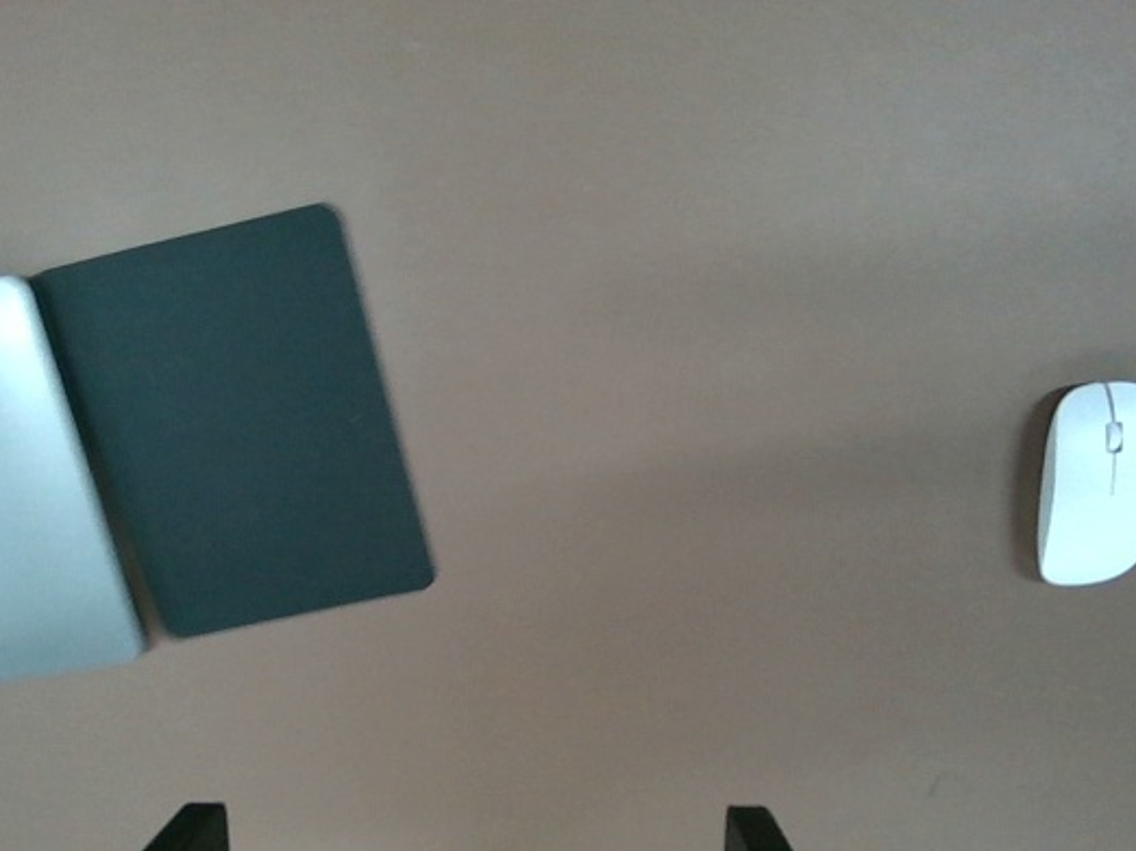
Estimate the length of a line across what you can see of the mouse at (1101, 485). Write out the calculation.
Actual size ≈ 11.1 cm
Opposite edges: (1091, 581), (1113, 382)
Size in the image = √((1113 − 1091)² + (581 − 382)²) = 200 px
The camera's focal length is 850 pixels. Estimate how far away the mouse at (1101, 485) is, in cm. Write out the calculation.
Depth = focal length × actual size / size in the image = 850 × 11.1 / 200 = 47.2 cm
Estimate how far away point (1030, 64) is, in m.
0.401
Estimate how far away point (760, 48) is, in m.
0.398
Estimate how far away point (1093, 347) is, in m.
0.443
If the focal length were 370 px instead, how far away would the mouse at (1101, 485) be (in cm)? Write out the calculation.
Depth = focal length × actual size / size in the image = 370 × 11.1 / 200 = 20.5 cm
